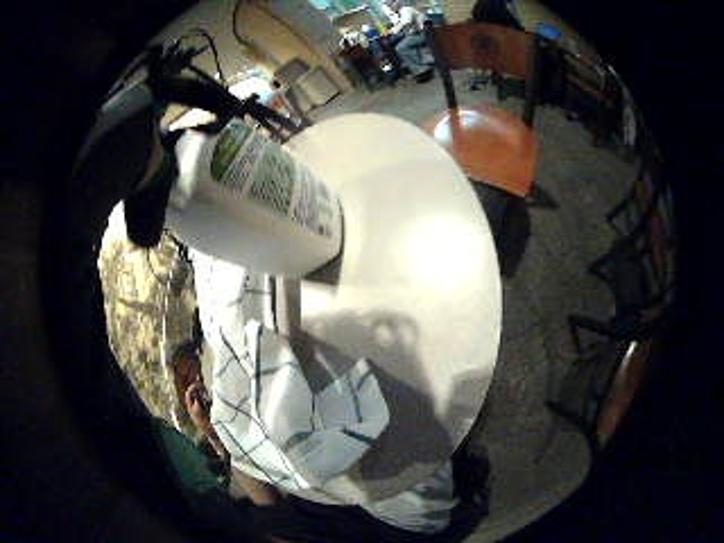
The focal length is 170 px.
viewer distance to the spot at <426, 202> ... 0.127 m.
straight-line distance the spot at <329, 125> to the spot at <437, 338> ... 0.375 m.
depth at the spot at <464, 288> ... 0.099 m.
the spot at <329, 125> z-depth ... 0.269 m.
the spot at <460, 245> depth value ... 0.107 m.
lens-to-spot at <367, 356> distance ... 0.118 m.
